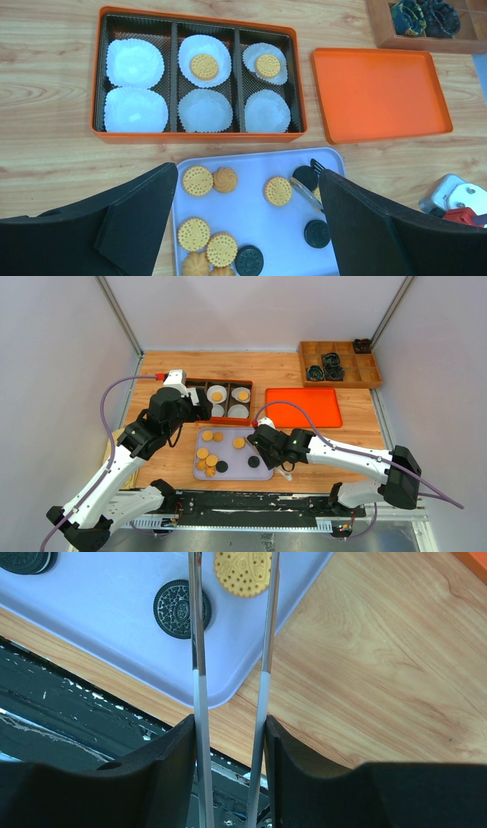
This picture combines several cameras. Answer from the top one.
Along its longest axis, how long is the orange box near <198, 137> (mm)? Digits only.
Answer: 324
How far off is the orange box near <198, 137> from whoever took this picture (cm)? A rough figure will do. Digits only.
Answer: 37
